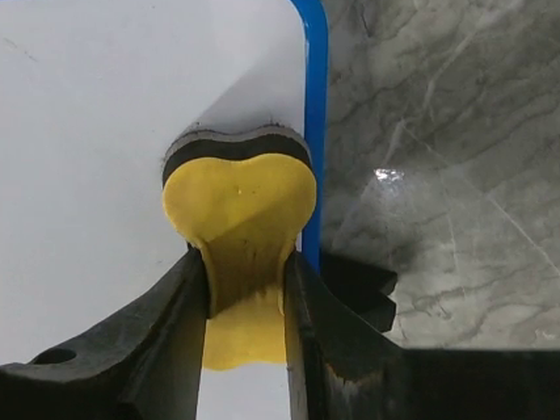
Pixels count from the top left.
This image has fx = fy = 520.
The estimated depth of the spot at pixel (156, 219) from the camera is 5.6 inches.
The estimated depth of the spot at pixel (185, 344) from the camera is 4.1 inches.
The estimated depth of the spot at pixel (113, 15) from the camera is 4.4 inches.
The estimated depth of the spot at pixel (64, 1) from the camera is 4.3 inches.
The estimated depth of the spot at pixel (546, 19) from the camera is 5.0 inches.
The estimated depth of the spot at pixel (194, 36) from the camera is 4.5 inches.
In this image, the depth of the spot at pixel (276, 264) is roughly 5.2 inches.
